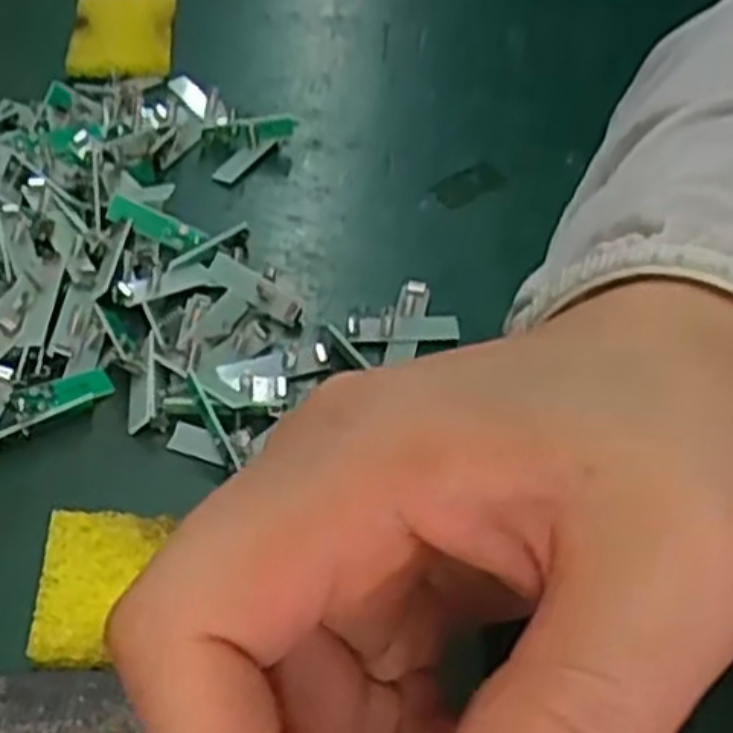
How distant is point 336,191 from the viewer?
1.142 feet

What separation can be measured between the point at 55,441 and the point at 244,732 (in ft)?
0.530

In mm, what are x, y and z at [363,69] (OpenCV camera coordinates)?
(-3, -110, 398)

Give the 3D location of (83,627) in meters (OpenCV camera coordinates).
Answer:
(-0.064, 0.059, 0.216)

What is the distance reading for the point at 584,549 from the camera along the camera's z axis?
0.131m

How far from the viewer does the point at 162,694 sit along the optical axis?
117 millimetres

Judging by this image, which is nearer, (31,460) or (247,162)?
(31,460)

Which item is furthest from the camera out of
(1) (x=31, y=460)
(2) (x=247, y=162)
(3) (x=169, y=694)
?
(2) (x=247, y=162)

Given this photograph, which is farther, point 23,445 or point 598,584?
point 23,445

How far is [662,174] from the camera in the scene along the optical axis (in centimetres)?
22.2

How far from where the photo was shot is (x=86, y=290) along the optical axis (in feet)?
0.953

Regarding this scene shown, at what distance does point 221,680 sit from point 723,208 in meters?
0.132

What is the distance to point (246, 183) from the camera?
0.346 meters

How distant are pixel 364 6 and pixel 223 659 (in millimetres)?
365

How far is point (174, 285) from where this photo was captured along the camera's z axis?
11.75 inches

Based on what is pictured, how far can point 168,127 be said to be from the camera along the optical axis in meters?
0.356

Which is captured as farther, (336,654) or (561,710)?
(336,654)

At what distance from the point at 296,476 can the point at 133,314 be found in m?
0.171

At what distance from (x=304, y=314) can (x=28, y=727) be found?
0.150 m

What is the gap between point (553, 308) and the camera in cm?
19.6

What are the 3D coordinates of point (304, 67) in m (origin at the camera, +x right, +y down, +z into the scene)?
(-0.025, -0.112, 0.398)

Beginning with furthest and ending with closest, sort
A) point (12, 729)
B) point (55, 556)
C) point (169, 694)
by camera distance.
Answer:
point (55, 556)
point (12, 729)
point (169, 694)

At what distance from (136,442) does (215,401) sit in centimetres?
2.5
